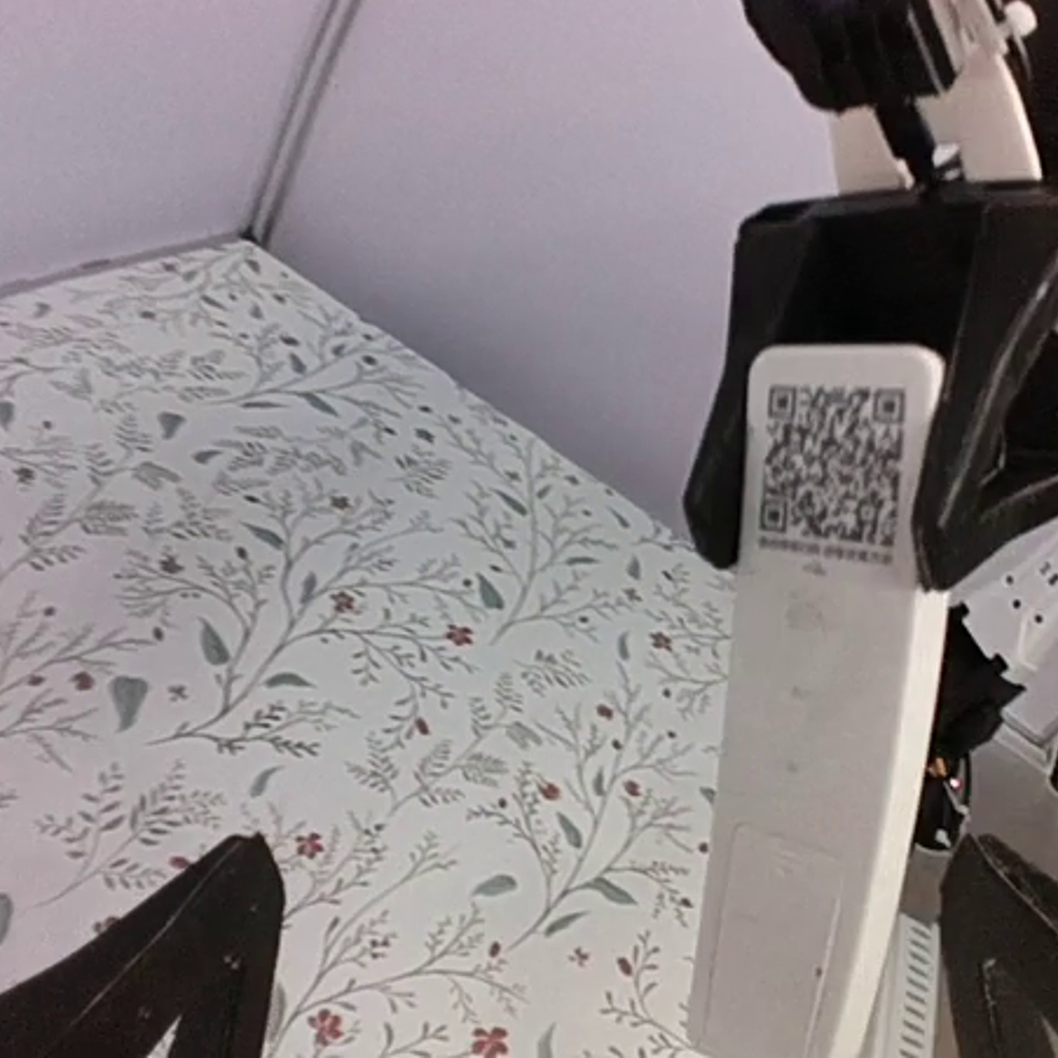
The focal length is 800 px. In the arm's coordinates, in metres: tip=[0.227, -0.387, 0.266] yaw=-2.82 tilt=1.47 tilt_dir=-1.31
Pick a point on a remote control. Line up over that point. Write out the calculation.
Remote control: pixel (832, 710)
Spot straight below the gripper: below the image
Error right in the image ≈ 0.036 m
Error up in the image ≈ 0.038 m
Image right, in the arm's axes = (cos(yaw), sin(yaw)) = (cos(-2.82), sin(-2.82)) = (-0.949, -0.316)
Image up, in the arm's axes = (-sin(yaw), cos(yaw)) = (0.316, -0.949)
Move = error right × image right + error up × image up = 0.036 × (-0.949, -0.316) + 0.038 × (0.316, -0.949) = (-0.022, -0.047) m
Target = tip + move = (0.227, -0.387) + (-0.022, -0.047) = (0.205, -0.434) m
Distance to move = √((-0.022)² + (-0.047)²) = 0.052 m
Lined up to begin with (within 0.02 m)? 0.052 ≥ 0.02, so no
